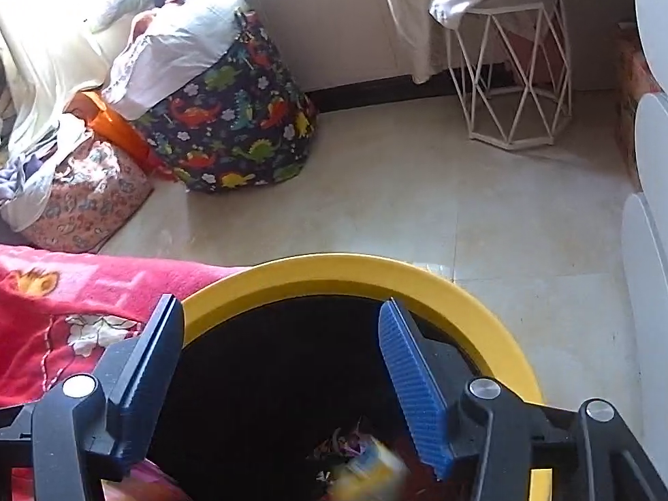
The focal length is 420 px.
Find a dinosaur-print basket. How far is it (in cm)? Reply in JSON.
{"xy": [240, 124], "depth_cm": 116.3}
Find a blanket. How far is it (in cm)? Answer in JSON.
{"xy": [20, 318], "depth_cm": 35.5}
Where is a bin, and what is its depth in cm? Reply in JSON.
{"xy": [282, 361], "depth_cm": 29.3}
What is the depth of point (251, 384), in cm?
29.6
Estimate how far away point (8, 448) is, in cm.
5.8
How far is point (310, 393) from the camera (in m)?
0.31
